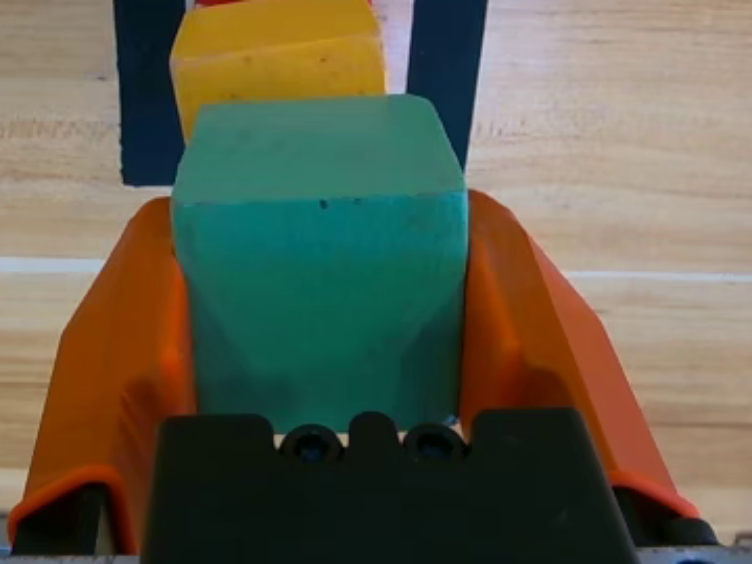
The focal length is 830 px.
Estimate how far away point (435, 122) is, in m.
0.134
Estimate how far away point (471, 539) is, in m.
0.069
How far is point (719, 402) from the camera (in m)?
0.279
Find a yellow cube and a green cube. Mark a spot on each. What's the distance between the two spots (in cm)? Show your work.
Yellow cube: pixel (312, 44), depth ≈ 14.8 cm
Green cube: pixel (320, 212), depth ≈ 11.6 cm
Difference across the image ≈ 2.9 cm
Depth difference = 14.8 − 11.6 = 3.2 cm
Distance = √(difference across the image² + depth difference²) = √(2.9² + 3.2²) = 4.3 cm
